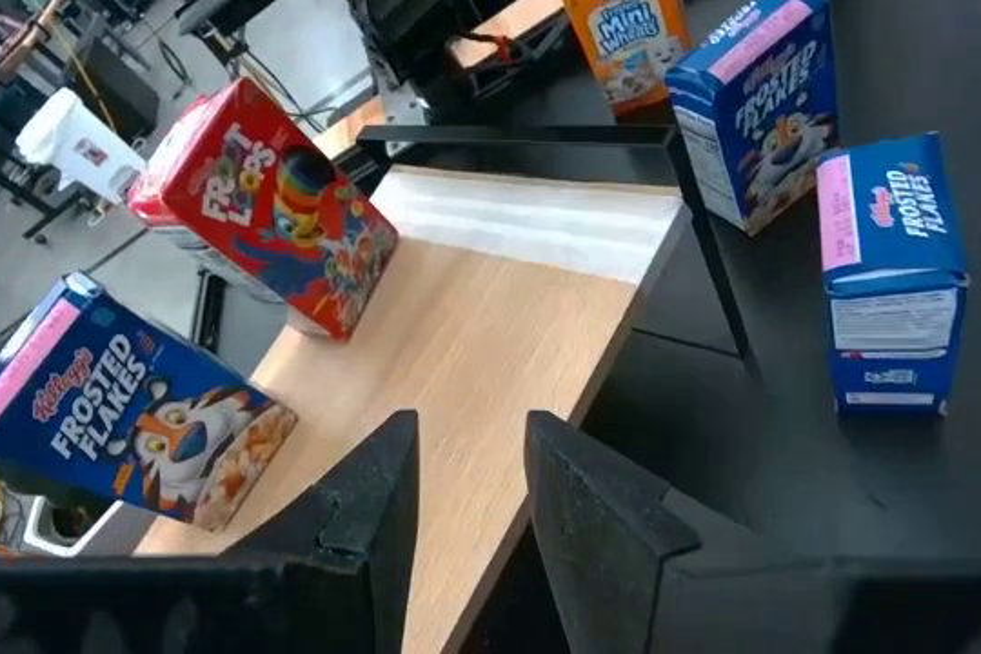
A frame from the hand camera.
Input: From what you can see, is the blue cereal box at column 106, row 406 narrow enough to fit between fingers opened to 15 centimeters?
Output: yep
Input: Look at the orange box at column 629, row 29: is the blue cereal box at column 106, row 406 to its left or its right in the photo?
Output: left
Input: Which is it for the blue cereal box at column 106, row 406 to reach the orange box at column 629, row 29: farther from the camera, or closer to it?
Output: farther
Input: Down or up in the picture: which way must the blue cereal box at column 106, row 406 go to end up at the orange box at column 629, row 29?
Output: up
